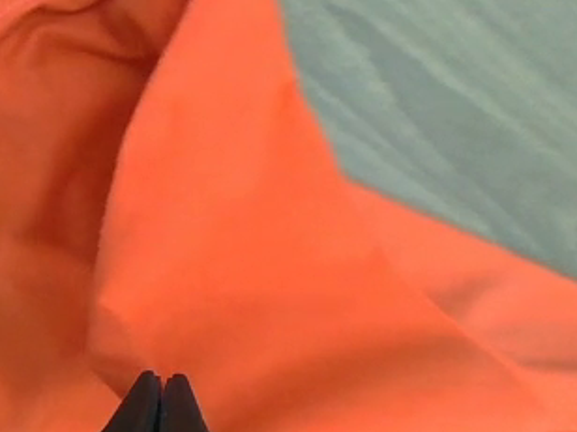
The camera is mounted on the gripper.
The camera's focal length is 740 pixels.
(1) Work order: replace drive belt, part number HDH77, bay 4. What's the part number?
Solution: The part number is HDH77.
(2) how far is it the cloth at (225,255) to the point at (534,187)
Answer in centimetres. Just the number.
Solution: 18.3
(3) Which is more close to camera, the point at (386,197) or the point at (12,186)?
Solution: point at (12,186)
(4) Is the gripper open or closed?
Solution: The gripper looks closed, with its two dark tips nearly together.
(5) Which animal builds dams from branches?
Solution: The beaver
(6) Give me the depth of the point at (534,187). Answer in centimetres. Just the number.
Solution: 37.6
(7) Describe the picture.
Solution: A bright orange cloth lies loosely over a grey-green streaked surface, with dark gripper tips at the bottom edge.
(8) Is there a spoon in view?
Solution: No, there is no spoon in view.
